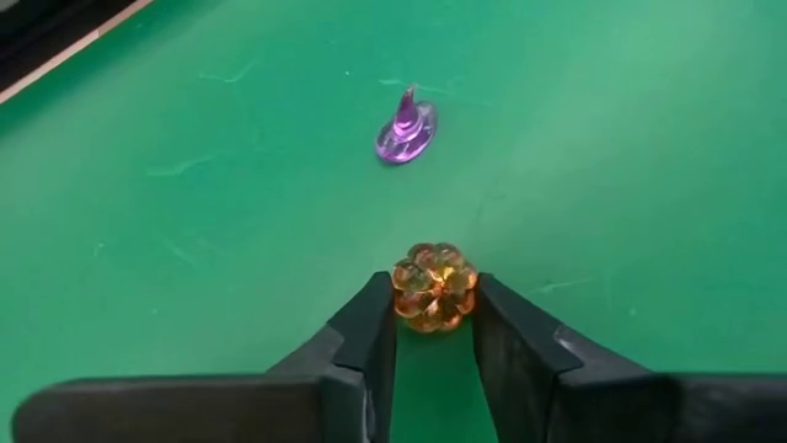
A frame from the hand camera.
the thin purple trinket at pixel (406, 135) depth estimate (inches): 5
